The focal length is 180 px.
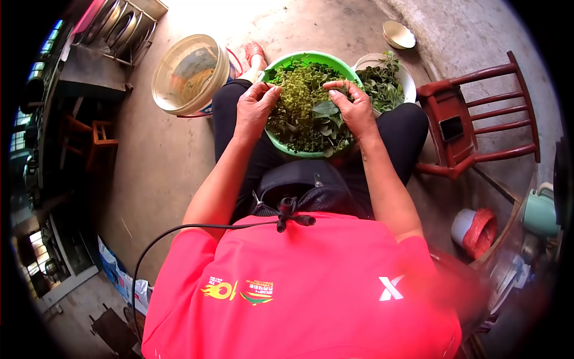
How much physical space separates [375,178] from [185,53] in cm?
78.0

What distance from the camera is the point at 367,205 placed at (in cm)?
37.0

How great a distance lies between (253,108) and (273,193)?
16.3 cm

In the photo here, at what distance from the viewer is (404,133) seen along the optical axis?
1.084 feet

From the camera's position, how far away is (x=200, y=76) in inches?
27.13

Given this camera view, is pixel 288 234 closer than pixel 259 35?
Yes

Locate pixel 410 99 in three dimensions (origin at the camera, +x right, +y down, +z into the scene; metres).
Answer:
(0.462, -0.317, 0.530)

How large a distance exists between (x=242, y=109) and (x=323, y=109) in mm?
155

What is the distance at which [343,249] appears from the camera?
209 millimetres

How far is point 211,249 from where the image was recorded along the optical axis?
238mm

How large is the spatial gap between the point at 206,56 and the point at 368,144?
0.739 metres

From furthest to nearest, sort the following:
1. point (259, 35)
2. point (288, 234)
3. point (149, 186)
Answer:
point (149, 186) → point (259, 35) → point (288, 234)

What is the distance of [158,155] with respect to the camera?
2.744 ft

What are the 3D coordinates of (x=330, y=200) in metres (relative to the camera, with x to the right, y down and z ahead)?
(0.068, 0.029, 0.290)

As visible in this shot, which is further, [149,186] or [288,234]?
[149,186]

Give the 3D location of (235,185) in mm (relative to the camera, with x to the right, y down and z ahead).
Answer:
(-99, 6, 332)

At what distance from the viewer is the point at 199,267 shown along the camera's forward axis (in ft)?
0.640

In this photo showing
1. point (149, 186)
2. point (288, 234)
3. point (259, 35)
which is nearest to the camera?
point (288, 234)

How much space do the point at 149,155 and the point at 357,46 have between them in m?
1.281

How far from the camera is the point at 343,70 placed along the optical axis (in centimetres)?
48.3

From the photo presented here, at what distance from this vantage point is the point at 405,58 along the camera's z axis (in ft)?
2.217

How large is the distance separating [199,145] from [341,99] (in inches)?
31.05
